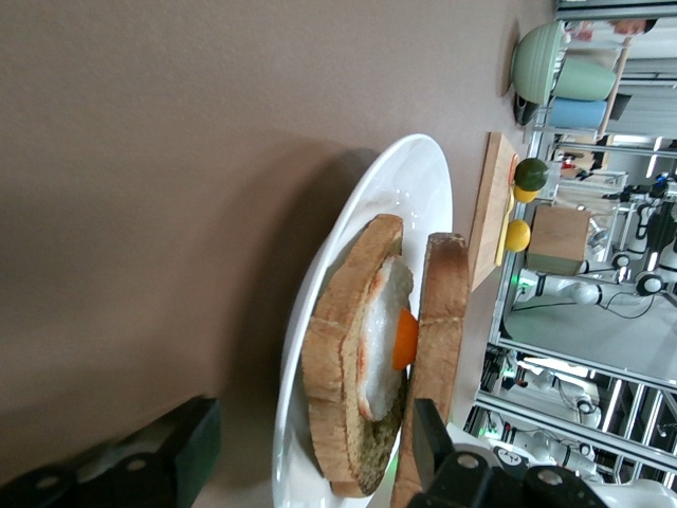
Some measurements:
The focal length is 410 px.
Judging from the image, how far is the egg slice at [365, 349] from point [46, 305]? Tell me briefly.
A string stretched from the egg slice at [365, 349] to point [46, 305] would measure 12.8 centimetres.
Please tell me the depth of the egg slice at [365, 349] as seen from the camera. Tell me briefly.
The camera sees the egg slice at [365, 349] at a depth of 18.9 centimetres.
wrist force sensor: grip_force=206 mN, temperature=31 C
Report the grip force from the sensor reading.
206 mN
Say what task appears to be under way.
The robot seems to be putting together a sandwich on a plate.
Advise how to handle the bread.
Grip it lightly by the crust so it doesn't get squashed or torn.
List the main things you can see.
Bread slices, sandwich filling, white plate, wooden board, green bowl, gripper fingers, robot arms
